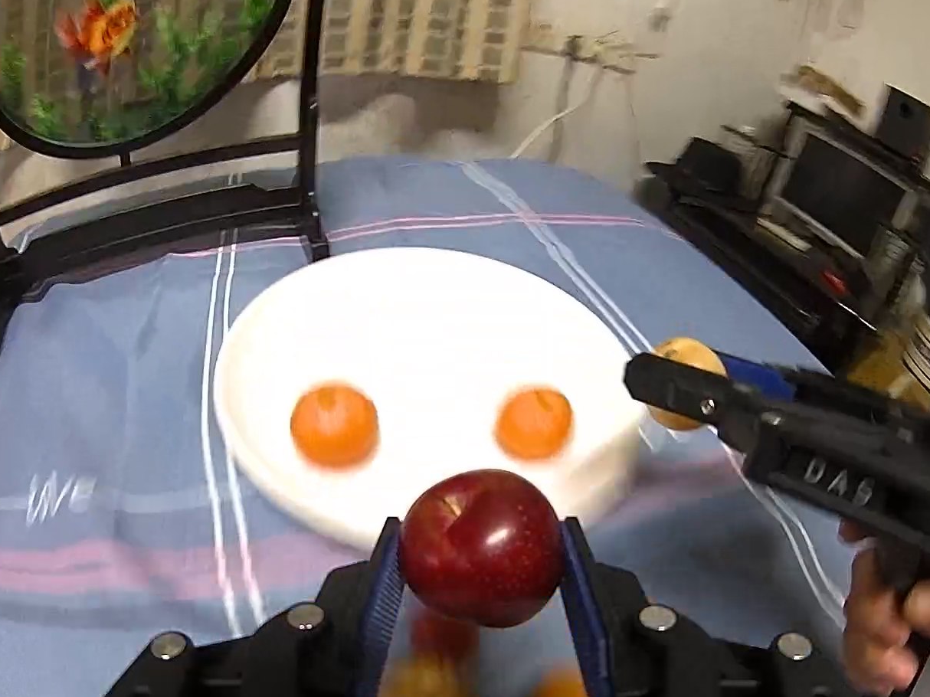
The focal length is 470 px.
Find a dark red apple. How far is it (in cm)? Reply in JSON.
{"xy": [480, 544], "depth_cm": 10.2}
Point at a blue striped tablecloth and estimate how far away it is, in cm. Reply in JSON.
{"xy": [97, 413], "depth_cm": 23.0}
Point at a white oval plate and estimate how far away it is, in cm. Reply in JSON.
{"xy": [419, 321], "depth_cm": 33.3}
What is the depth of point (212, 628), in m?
0.167
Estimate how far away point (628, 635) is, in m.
0.074
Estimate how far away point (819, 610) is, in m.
0.214
